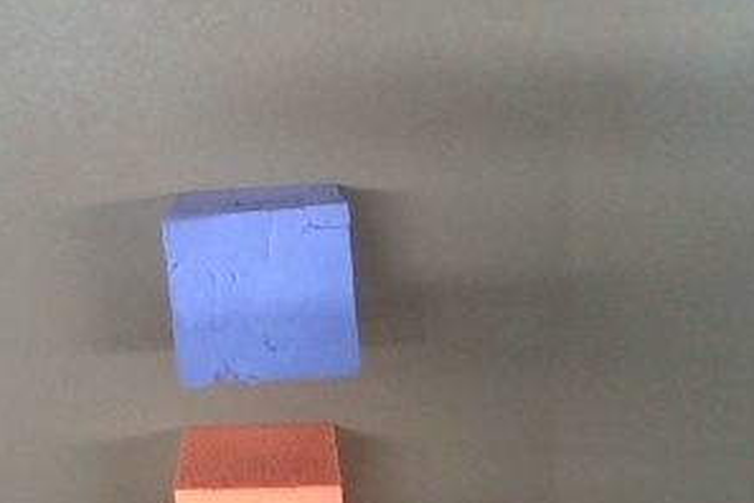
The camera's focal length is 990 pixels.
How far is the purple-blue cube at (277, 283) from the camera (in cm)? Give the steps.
True size ≈ 6.1 cm
Edges: (170, 292), (352, 278)
Apparent size = √((352 - 170)² + (292 - 278)²) = 183 px
Depth = focal length · true size / apparent size = 990 · 6.1 / 183 = 33.0 cm
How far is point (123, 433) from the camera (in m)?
0.40
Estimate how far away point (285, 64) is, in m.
0.37
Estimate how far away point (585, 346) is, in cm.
38.8
